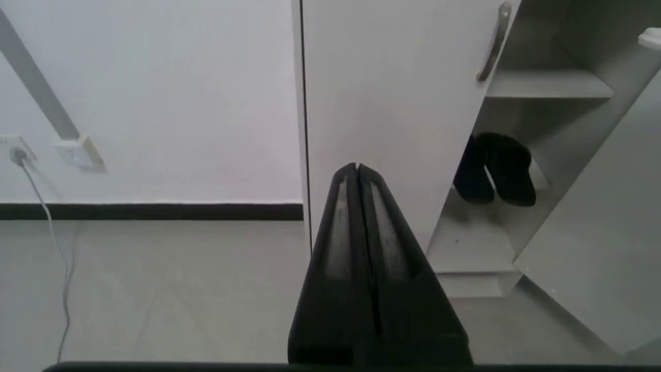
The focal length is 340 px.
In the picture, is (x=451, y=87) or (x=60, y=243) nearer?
(x=451, y=87)

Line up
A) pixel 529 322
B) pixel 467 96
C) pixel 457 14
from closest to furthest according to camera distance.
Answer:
pixel 457 14 → pixel 467 96 → pixel 529 322

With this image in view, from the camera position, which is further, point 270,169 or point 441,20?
point 270,169

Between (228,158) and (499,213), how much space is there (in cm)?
81.7

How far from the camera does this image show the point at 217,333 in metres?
0.92

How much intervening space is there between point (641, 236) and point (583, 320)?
10.86 inches

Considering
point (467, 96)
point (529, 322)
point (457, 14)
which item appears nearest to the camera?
point (457, 14)

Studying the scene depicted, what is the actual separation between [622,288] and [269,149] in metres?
0.88

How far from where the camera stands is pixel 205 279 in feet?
3.36

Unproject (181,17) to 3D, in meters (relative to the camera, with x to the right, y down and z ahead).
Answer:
(-0.313, -0.368, 0.708)

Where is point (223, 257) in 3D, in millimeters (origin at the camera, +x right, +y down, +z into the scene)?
(-336, 211, 1073)

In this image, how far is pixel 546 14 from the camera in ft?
2.41

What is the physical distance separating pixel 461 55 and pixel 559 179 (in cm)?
46.8

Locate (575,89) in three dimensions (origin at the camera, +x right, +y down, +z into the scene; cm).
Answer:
(44.3, -18.3, 60.3)

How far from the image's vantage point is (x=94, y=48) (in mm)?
750

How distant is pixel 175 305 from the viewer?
97.0 centimetres

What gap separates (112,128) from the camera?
903 millimetres

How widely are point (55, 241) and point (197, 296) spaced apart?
1.778 ft

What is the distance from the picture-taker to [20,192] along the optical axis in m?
1.07

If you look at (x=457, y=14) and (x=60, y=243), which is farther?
(x=60, y=243)

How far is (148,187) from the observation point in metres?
1.06

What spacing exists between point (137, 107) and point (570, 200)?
3.390 ft

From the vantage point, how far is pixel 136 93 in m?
0.83
